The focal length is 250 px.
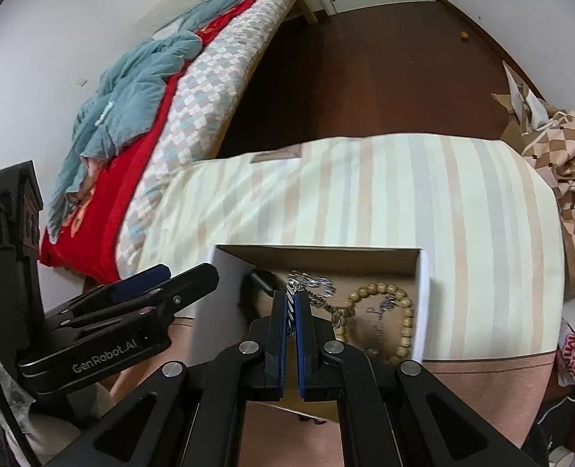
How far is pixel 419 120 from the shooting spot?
2.472ft

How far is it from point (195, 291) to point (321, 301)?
0.126m

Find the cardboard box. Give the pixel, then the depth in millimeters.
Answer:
[420, 295], 129 millimeters

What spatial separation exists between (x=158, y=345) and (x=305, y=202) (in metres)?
0.216

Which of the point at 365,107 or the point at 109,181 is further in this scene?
the point at 365,107

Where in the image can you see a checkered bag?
[572, 187]

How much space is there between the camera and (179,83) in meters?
0.573

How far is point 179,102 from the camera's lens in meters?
0.532

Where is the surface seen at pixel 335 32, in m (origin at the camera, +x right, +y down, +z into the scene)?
(0.322, -1.369, 1.239)

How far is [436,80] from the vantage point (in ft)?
2.532

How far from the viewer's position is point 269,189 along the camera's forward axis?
30.1cm

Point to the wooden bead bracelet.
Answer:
(392, 315)

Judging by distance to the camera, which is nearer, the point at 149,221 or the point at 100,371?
the point at 100,371

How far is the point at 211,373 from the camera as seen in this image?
6.1 centimetres

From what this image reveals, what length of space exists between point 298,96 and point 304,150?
965 mm

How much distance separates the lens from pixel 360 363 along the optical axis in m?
0.066

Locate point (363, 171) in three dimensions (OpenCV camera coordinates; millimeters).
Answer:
(83, -68, 255)

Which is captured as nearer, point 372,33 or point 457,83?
point 457,83

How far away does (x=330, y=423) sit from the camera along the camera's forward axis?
175 mm

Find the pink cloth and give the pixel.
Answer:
[480,395]

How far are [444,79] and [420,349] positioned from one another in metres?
1.149
